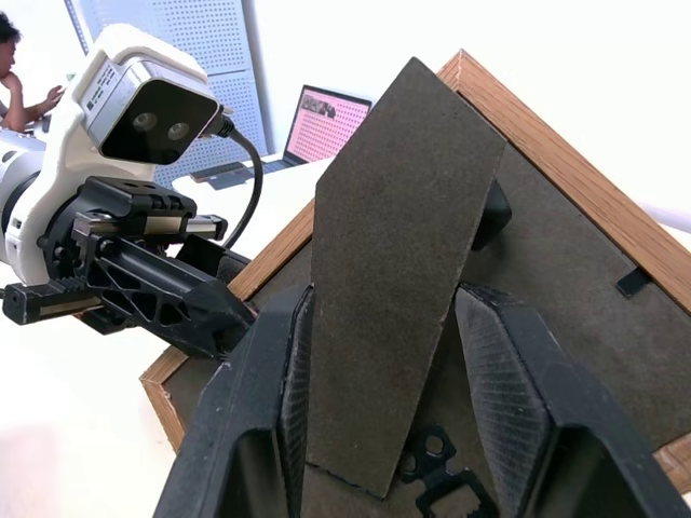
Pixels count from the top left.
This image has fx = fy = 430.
Q1. does the camera sit more than 4.8 centimetres from the spot at pixel <424, 121>
(Y/N)
A1. Y

Q2. Distance between the spot at pixel <424, 121> and the spot at pixel <79, 127> please
(Unit: cm)
A2. approx. 13.1 centimetres

Q3. Determine whether the spot at pixel <79, 127> is located at a distance greater than 10 centimetres from the camera. (Y/N)
A3. Y

Q4. What distance separates the spot at pixel <587, 384> from the spot at pixel <62, 136> (cm)?
A4. approx. 18.4 centimetres

Q5. I want to know how far the spot at pixel <520, 210> is from the camera. (Unit: cm)
A5. approx. 12.2 centimetres

Q6. Roughly how far is the spot at pixel <520, 210> from the spot at pixel <56, 176> in the actual scene (cm)?
A6. approx. 16.8 centimetres

Q7. I'm trying to figure out if the spot at pixel <587, 384> or the spot at pixel <56, 176> is closer to the camera. Which?
A7. the spot at pixel <587, 384>

